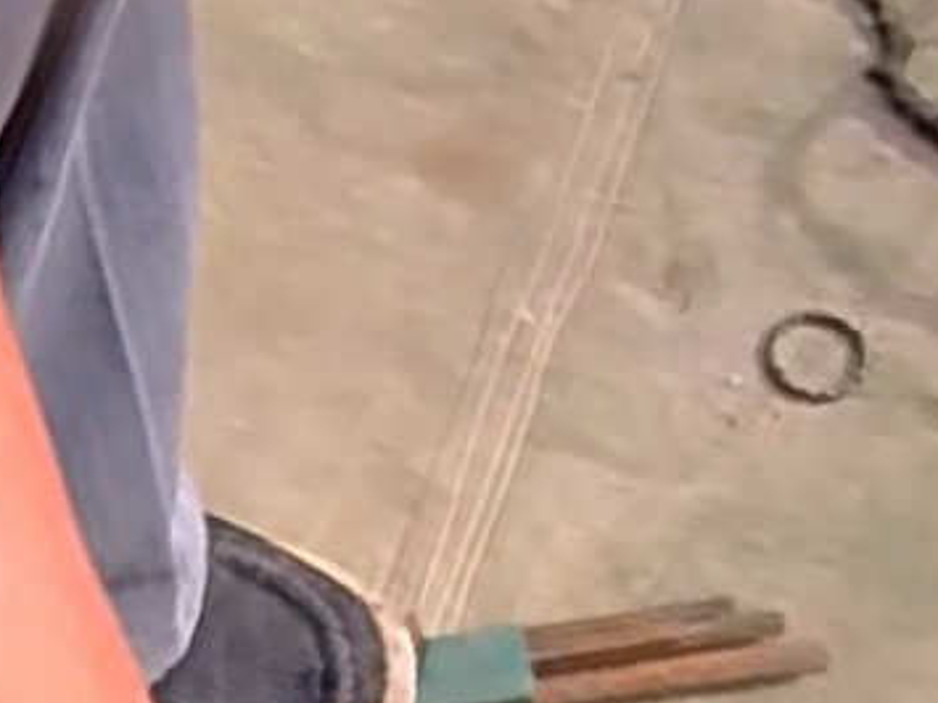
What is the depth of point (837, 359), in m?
0.727
